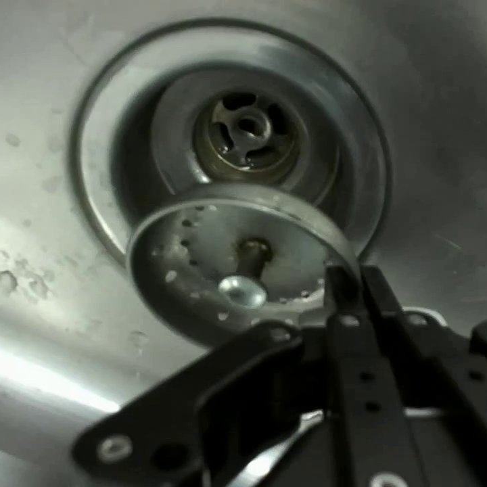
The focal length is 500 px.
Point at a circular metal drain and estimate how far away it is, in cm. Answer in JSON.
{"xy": [220, 59], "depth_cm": 15.6}
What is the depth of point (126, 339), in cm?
22.3
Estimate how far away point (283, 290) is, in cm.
18.2
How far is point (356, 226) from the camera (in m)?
0.185
